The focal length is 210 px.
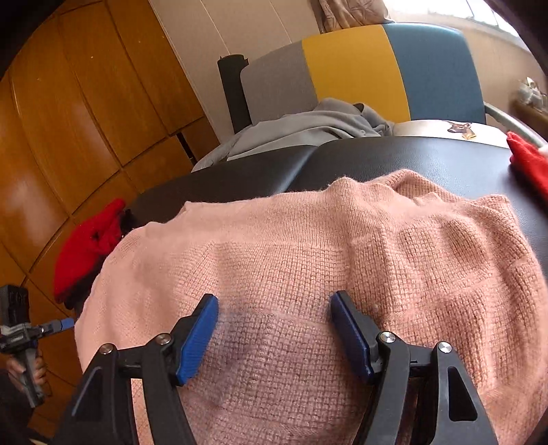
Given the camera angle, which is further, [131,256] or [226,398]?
[131,256]

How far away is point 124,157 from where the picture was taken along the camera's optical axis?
865mm

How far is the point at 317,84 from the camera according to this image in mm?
706

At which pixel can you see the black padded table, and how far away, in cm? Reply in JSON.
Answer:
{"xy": [411, 157], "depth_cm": 24.6}

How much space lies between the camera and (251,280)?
5.10 inches

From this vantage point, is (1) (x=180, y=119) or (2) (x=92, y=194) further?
(1) (x=180, y=119)

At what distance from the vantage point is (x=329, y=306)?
0.358 feet

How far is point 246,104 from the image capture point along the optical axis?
3.151 feet

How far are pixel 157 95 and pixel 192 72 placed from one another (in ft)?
1.110

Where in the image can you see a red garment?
(86, 253)

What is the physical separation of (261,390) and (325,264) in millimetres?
81

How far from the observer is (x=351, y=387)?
0.239 feet

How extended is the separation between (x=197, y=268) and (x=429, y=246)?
0.156 m

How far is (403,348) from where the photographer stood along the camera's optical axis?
0.062 metres

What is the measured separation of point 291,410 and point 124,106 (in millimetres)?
1373

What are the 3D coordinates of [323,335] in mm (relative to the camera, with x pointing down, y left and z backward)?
(48, -25, -98)

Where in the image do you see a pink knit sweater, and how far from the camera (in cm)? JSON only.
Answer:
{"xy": [343, 260], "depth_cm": 12.6}

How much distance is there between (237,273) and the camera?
0.137m

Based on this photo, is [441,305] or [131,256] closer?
[441,305]

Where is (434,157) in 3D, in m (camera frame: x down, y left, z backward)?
(-0.123, -0.237, -0.228)
